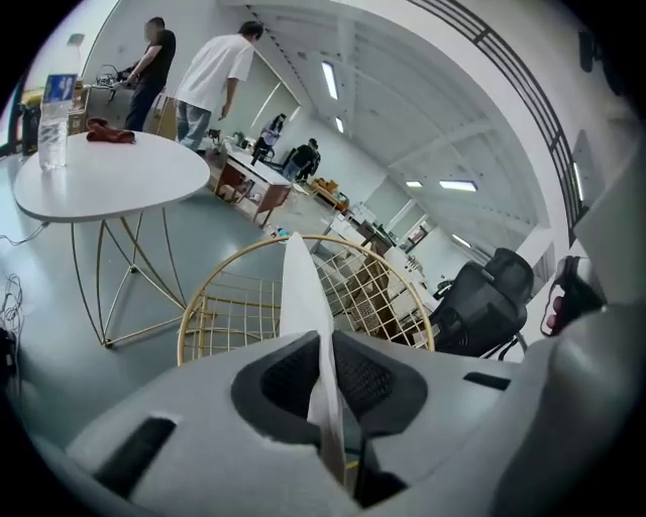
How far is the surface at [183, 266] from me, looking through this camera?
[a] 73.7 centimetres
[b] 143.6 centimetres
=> [a]
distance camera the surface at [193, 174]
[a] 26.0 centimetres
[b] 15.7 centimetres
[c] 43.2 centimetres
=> [a]
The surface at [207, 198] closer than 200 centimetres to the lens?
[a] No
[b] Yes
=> [b]
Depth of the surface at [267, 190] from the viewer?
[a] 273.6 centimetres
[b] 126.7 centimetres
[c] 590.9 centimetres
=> [b]
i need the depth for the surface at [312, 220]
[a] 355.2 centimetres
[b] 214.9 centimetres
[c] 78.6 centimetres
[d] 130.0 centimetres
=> [a]
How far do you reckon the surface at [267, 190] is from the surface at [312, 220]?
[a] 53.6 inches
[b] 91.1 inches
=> [b]
